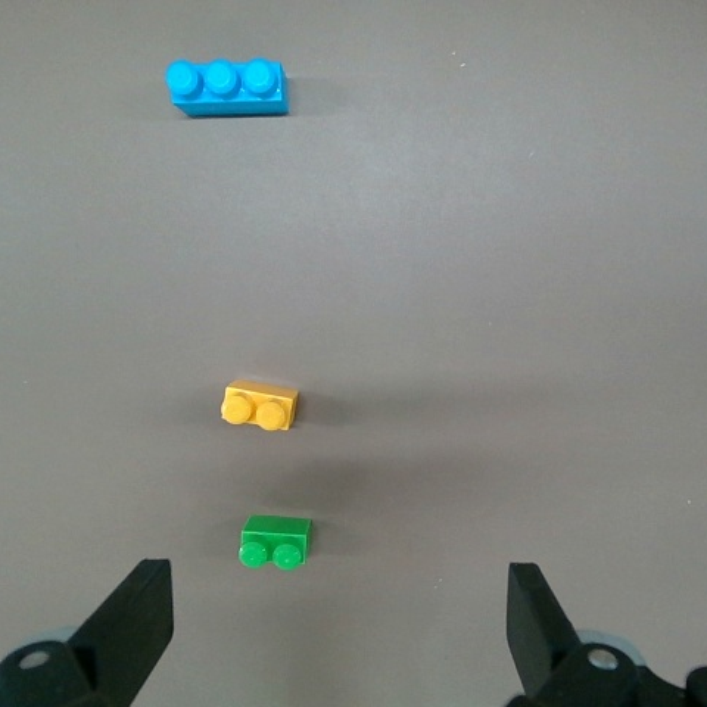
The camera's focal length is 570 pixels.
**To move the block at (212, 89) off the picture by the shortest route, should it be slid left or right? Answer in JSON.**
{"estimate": "left"}

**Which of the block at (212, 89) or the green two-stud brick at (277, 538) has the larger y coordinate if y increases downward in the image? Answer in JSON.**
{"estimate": "the green two-stud brick"}

